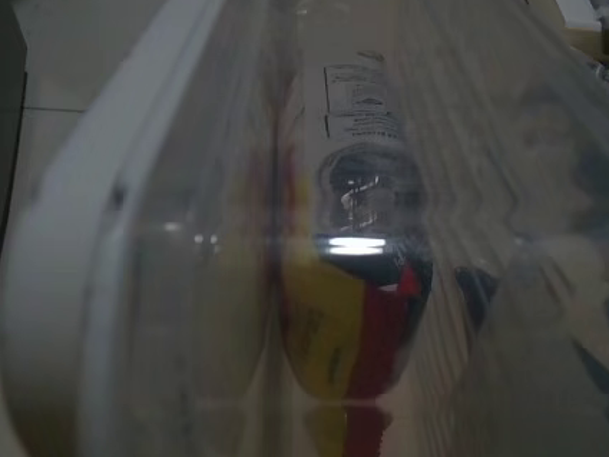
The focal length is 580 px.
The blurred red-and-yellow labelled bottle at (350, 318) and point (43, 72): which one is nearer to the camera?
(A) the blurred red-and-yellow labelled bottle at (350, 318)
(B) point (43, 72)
A
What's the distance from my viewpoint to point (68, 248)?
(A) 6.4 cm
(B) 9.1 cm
A
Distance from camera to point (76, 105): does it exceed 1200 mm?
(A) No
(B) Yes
A
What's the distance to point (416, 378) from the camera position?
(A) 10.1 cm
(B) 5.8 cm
A
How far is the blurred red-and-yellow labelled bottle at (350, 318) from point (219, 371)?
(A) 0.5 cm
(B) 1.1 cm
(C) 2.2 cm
C
